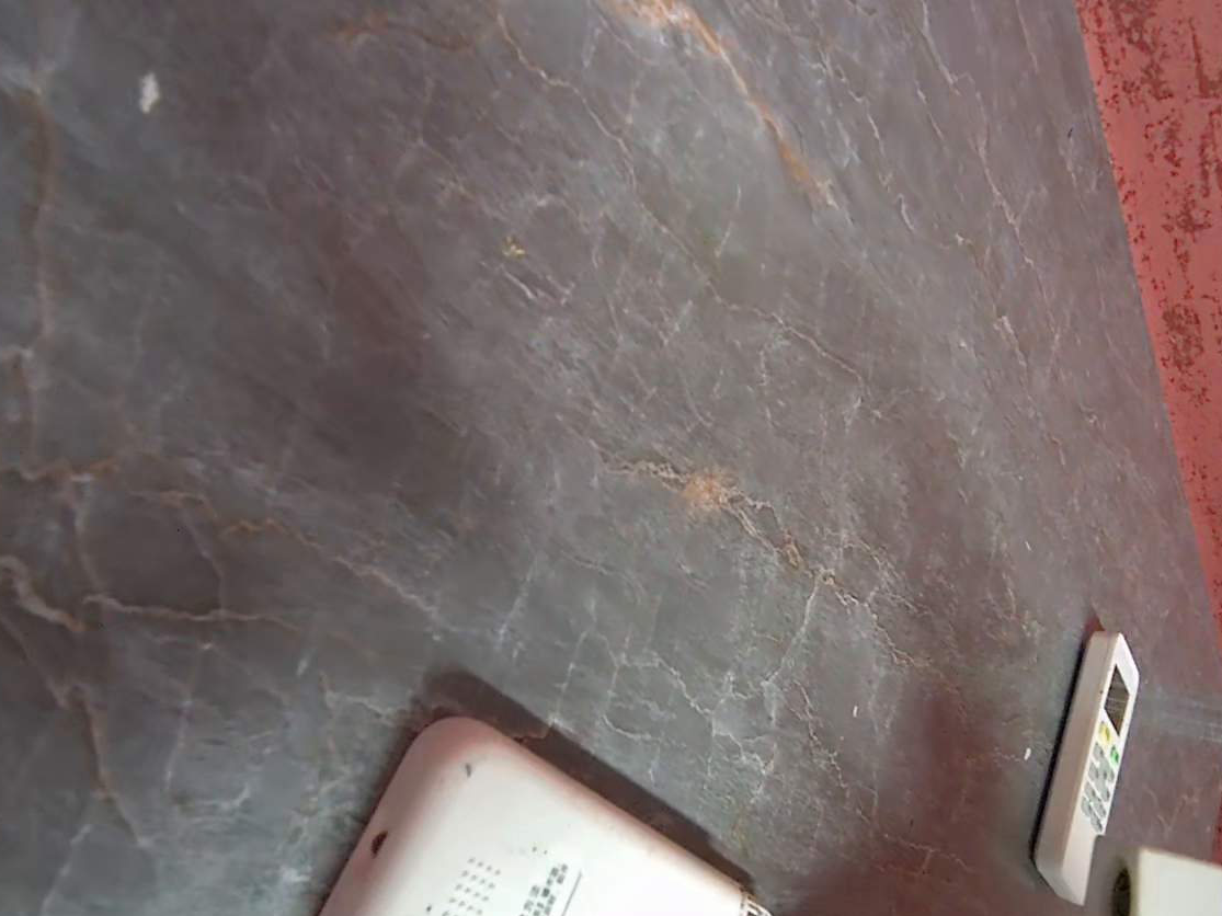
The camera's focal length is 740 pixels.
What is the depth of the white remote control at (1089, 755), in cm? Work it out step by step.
True size: about 13.3 cm
Edges: (1057, 892), (1119, 633)
Apparent size = sqrt((1119 - 1057)^2 + (892 - 633)^2) = 266 px
Distance from the camera = focal length * true size / apparent size = 740 * 13.3 / 266 = 37.0 cm
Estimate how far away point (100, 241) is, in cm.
11.2
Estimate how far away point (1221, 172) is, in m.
0.411
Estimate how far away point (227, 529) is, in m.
0.125
